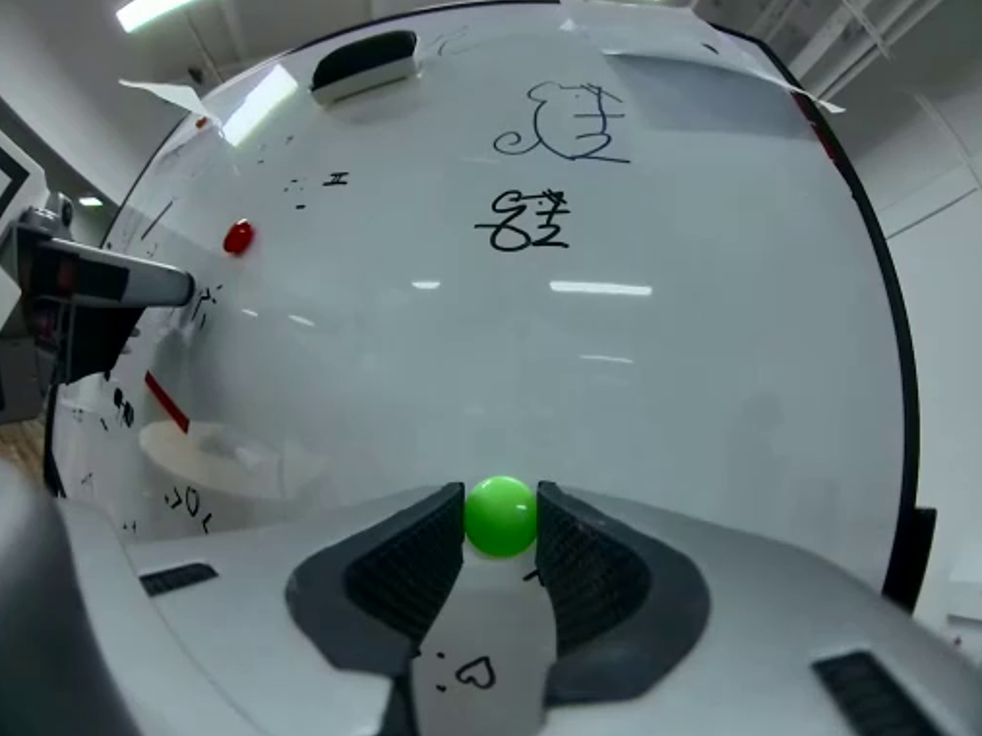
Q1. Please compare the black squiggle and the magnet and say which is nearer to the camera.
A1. magnet

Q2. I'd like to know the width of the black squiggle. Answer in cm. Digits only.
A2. 4.3

